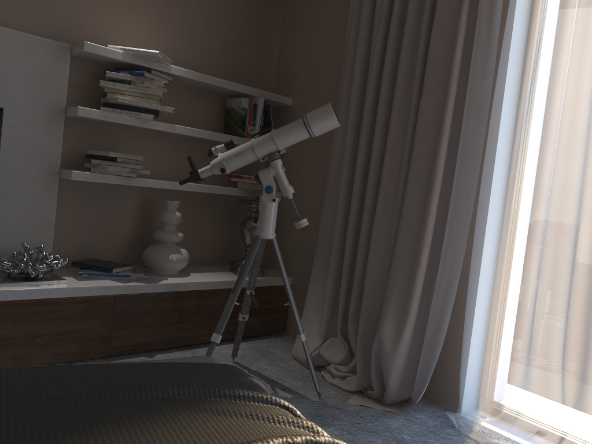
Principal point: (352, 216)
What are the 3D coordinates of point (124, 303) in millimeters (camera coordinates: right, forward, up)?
(-1175, 2627, -446)

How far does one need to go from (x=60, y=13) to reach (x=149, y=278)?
4.84ft

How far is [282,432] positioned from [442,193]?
5.81 ft

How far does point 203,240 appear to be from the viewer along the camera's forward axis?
3.40 m

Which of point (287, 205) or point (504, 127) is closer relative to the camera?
point (504, 127)

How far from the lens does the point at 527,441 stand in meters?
2.14

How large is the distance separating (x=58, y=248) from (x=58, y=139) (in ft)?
1.94

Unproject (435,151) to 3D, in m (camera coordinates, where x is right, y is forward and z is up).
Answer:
(0.39, 2.40, 0.31)

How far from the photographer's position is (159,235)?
2931 millimetres

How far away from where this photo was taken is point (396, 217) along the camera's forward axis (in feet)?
8.39

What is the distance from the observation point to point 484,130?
2.31 meters

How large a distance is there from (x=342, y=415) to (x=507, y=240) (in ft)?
3.52

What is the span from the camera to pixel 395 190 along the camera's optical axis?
8.53 feet

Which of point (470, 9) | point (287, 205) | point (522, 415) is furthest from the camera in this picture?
point (287, 205)

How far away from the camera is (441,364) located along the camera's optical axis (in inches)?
99.9

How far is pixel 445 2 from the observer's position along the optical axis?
2.48 metres

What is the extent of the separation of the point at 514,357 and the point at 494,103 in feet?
3.77

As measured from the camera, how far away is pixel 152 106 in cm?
276

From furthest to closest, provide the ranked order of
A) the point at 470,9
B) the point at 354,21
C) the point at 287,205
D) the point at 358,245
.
the point at 287,205 → the point at 354,21 → the point at 358,245 → the point at 470,9

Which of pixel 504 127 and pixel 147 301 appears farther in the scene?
pixel 147 301

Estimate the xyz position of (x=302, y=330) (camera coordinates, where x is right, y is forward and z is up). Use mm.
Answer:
(-239, 2426, -544)

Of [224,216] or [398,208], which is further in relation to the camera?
[224,216]

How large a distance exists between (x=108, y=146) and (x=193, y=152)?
0.52m
